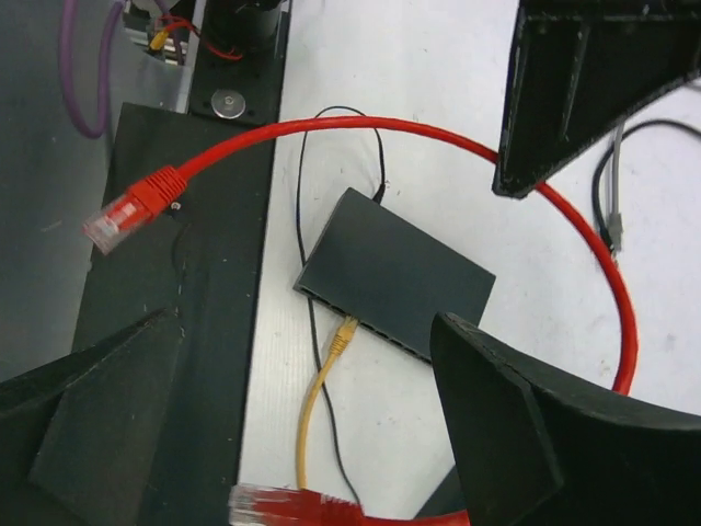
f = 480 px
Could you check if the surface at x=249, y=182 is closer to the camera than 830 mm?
Yes.
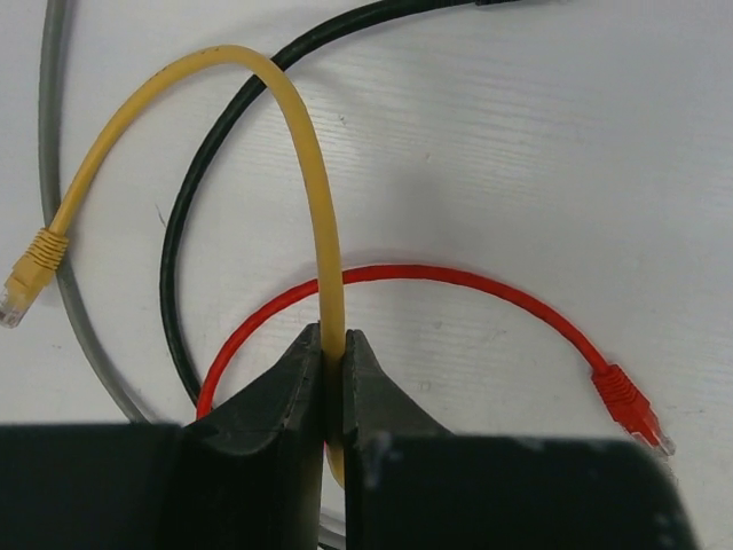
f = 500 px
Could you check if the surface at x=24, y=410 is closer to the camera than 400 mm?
Yes.
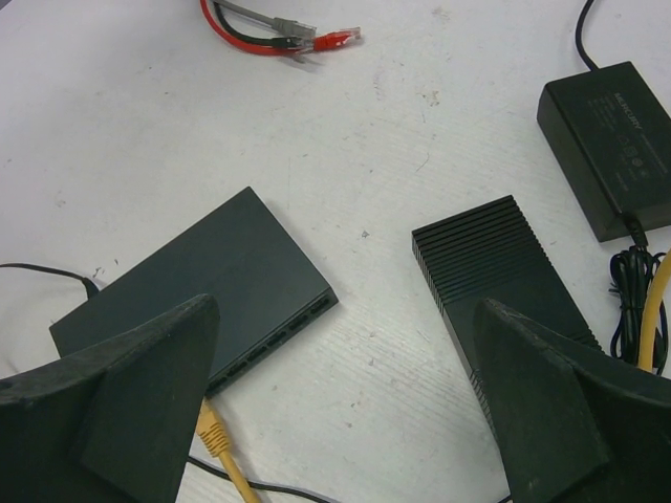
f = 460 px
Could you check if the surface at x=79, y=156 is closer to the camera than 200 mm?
No.
